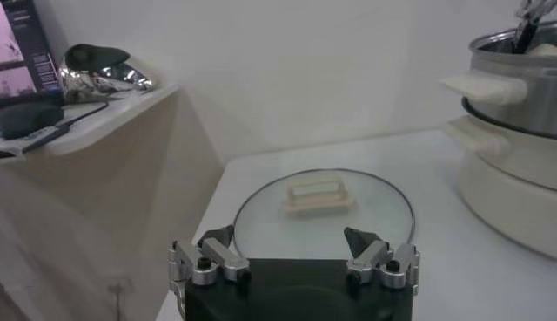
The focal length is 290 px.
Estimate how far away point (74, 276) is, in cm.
95.3
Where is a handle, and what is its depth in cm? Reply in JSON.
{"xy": [479, 140], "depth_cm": 32.3}
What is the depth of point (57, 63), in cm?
65.0
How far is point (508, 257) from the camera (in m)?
0.330
